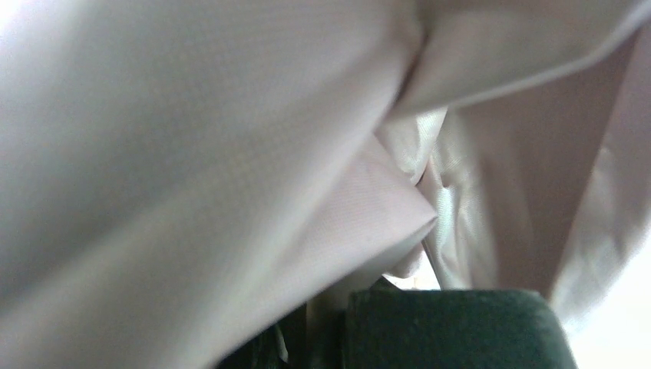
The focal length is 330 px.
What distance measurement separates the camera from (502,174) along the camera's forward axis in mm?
142

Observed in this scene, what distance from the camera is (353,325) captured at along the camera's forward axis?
0.032m

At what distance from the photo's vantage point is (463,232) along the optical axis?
0.501 ft

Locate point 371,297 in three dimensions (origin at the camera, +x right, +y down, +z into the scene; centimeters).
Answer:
(0.4, 1.1, 3.4)

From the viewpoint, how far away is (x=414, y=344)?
30 millimetres

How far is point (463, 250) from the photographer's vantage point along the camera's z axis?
154 millimetres

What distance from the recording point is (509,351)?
0.098 ft

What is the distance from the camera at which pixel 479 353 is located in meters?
0.030

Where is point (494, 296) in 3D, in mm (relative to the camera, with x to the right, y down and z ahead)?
(17, 11, 33)

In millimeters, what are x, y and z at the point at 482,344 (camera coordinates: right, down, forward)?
(14, 15, 30)

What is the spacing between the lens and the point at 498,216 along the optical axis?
145mm

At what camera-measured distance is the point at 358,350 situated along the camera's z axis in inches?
1.19
